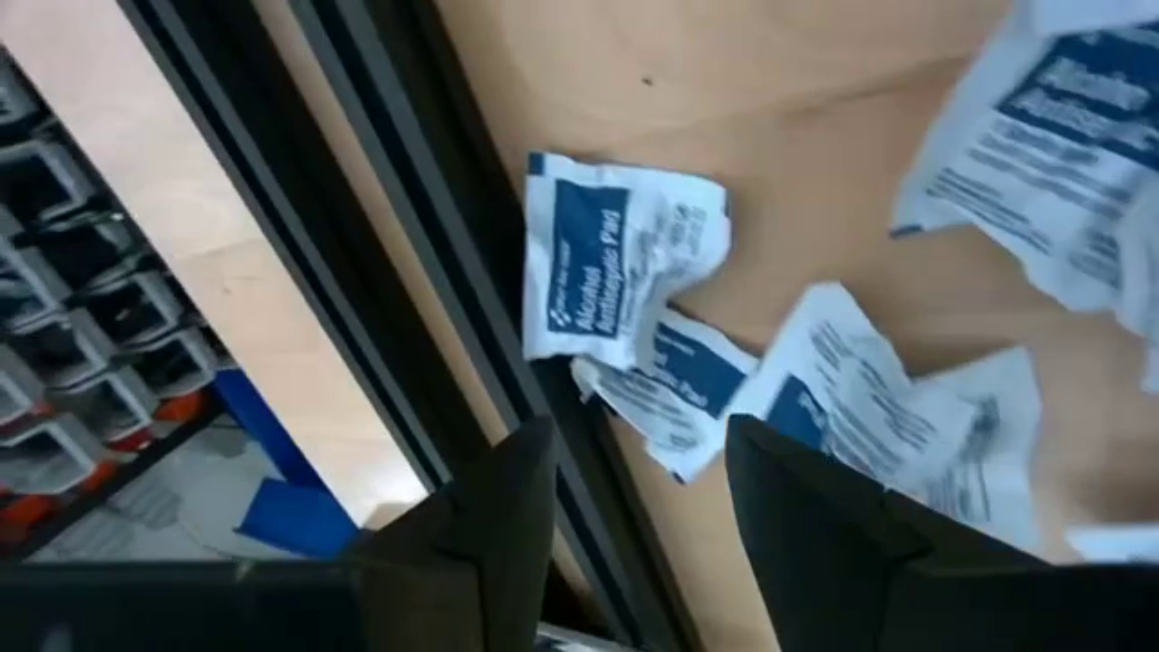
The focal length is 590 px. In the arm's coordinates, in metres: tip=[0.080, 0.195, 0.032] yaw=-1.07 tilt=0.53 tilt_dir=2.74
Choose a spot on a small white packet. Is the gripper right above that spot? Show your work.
Small white packet: pixel (629, 229)
Going straight down, the gripper lands at: (698, 317)
Error right in the image ~ -0.017 m
Error up in the image ~ 0.021 m
Image right, in the arm's axes = (cos(yaw), sin(yaw)) = (cos(-1.07), sin(-1.07)) = (0.480, -0.877)
Image up, in the arm's axes = (-sin(yaw), cos(yaw)) = (0.877, 0.480)
Move = error right * image right + error up * image up = -0.017 * (0.480, -0.877) + 0.021 * (0.877, 0.480) = (0.010, 0.025) m
New position = tip + move = (0.080, 0.195) + (0.010, 0.025) = (0.090, 0.220) m
Distance to move = sqrt(0.010**2 + 0.025**2) = 0.027 m
Lined up (within 0.02 m)? 0.027 >= 0.02, so no
